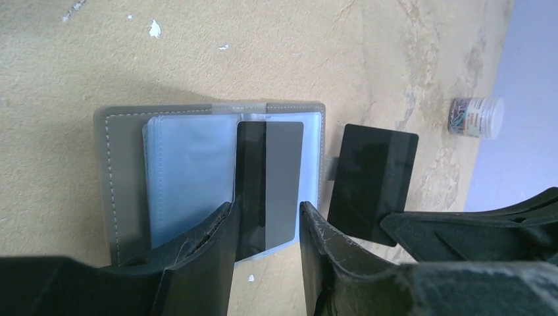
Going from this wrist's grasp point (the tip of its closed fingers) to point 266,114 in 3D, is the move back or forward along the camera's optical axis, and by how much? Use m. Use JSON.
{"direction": "forward", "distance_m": 0.020}

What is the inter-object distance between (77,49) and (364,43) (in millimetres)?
208

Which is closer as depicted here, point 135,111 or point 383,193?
point 135,111

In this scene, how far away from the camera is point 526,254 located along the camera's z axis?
17.2cm

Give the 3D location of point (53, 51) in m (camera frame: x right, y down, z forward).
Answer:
(-0.088, -0.042, 0.108)

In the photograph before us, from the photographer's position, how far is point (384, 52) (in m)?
0.266

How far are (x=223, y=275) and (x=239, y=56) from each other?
11.7cm

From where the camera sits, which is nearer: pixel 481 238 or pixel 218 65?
pixel 218 65

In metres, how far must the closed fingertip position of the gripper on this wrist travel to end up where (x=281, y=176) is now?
0.036

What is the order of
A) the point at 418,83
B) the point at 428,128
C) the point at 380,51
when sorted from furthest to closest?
the point at 428,128 > the point at 418,83 > the point at 380,51

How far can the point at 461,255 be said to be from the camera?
7.27 inches

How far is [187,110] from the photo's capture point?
13.7 centimetres

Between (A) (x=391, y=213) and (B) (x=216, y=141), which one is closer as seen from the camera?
(B) (x=216, y=141)

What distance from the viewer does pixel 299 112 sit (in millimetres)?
187

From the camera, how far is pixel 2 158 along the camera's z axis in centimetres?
10.3

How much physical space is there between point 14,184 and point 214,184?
0.077 meters

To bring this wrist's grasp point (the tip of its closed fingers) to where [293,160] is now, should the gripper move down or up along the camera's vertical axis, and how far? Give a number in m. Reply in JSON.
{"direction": "up", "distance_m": 0.025}

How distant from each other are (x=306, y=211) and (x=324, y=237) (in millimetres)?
31

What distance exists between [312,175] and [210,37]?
0.111m

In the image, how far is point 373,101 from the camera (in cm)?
26.7

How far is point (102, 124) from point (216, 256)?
0.234ft

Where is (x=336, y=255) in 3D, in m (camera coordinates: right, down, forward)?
(0.015, 0.026, 0.079)

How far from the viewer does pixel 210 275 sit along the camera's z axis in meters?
0.086

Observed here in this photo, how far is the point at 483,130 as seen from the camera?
0.384 m

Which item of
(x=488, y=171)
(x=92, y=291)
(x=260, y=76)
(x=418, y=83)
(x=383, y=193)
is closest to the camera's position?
(x=92, y=291)

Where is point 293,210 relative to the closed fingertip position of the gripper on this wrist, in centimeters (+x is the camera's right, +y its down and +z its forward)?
(1.5, 1.0, 4.8)

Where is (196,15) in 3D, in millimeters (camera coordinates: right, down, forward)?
(-44, -73, 142)
